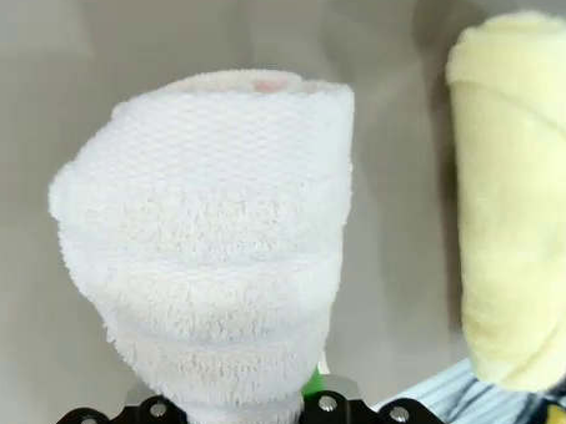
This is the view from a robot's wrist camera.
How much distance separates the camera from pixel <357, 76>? 0.209 metres
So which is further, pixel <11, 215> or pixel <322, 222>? Pixel <11, 215>
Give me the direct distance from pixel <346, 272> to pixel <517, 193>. 0.100 metres
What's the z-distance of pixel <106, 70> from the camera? 0.174 metres
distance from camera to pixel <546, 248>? 0.199 metres
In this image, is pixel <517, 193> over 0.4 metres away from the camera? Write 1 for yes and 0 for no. 0
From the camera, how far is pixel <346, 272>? 0.244 metres
